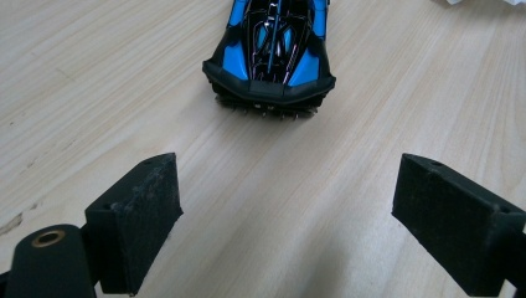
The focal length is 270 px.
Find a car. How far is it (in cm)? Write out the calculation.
Location: (267, 70)
Edge pixels: (210, 58), (328, 58)
Apparent size = 328 - 210 = 118 px
Real size ≈ 6.5 cm
Distance from the camera = focal length · real size / apparent size = 270 · 6.5 / 118 = 14.9 cm
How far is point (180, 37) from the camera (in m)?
0.197
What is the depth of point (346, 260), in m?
0.127
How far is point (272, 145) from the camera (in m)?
0.155
